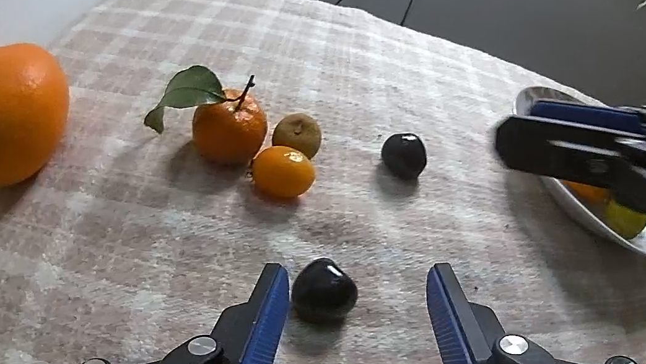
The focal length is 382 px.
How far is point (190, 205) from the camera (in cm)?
15.8
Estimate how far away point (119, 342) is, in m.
0.107
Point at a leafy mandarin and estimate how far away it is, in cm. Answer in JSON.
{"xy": [230, 125], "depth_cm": 16.7}
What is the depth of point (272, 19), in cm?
30.8
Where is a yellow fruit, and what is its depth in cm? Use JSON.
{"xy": [625, 219], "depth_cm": 19.5}
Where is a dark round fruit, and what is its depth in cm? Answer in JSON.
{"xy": [323, 292], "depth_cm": 13.6}
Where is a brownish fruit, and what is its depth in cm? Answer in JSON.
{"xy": [297, 135], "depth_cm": 18.8}
